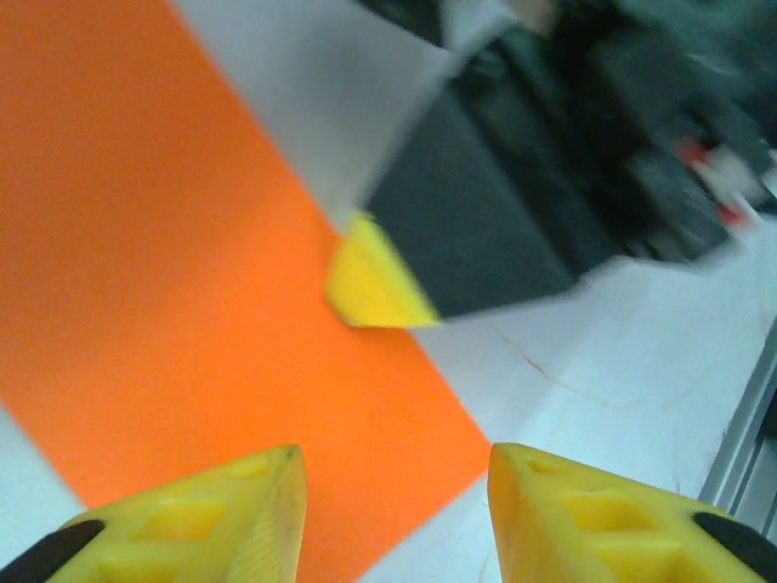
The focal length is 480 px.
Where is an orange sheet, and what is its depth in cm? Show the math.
Pixel: (174, 345)
Endpoints: (11, 410), (307, 196)
Apparent span = sqrt((307 - 11)^2 + (410 - 196)^2) = 365 px
Real span ≈ 10.6 cm
Distance from the camera = focal length * real span / apparent span = 480 * 10.6 / 365 = 13.9 cm
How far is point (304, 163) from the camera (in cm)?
17.1
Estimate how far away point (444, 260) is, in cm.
11.6
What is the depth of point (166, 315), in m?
0.143
